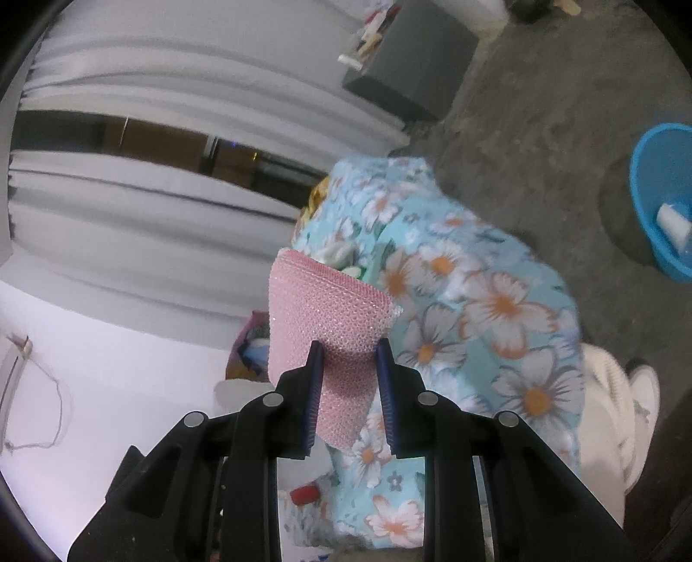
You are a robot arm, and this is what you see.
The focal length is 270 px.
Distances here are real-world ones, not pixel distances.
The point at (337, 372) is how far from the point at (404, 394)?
approx. 5.5 centimeters
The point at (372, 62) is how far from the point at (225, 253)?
approx. 112.5 centimeters
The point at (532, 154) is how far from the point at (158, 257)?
approx. 167.9 centimeters
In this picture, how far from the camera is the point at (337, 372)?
approx. 12.8 centimeters
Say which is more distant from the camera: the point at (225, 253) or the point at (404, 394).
the point at (225, 253)
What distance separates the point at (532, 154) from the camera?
approx. 55.5 centimeters
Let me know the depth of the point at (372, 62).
approx. 73.3 centimeters
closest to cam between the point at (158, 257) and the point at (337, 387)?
the point at (337, 387)
